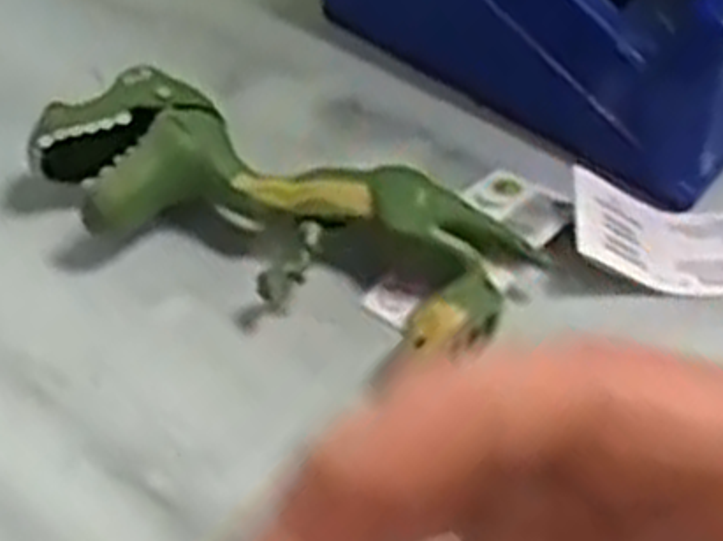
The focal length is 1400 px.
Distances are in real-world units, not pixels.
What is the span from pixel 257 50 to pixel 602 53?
17.4 cm

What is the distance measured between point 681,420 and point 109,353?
394 millimetres

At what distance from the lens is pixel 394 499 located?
0.577 ft

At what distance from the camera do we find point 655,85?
57.2 cm

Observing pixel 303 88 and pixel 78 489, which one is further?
pixel 303 88

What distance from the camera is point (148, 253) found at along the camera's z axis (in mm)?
581

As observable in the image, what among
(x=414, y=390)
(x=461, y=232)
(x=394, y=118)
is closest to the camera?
(x=414, y=390)

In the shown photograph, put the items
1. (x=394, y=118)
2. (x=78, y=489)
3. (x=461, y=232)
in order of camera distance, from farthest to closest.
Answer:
(x=394, y=118) > (x=461, y=232) > (x=78, y=489)

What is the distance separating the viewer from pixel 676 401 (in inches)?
7.15

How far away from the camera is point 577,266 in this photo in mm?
558

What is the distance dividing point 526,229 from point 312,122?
12.7 centimetres

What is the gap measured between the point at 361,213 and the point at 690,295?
141mm

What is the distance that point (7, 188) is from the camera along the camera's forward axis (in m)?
0.60

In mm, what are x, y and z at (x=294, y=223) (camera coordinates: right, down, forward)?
(-26, -18, 553)

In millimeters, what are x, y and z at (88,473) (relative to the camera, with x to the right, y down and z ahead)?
(-94, 70, 506)

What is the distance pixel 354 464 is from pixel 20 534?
35.1cm

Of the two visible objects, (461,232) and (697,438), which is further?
(461,232)

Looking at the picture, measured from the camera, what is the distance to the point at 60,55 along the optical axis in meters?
0.66

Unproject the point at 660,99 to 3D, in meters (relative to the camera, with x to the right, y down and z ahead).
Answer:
(0.125, -0.072, 0.575)

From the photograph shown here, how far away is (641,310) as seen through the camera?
56.7 cm

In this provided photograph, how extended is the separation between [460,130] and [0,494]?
0.25 meters

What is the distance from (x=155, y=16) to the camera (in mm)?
670
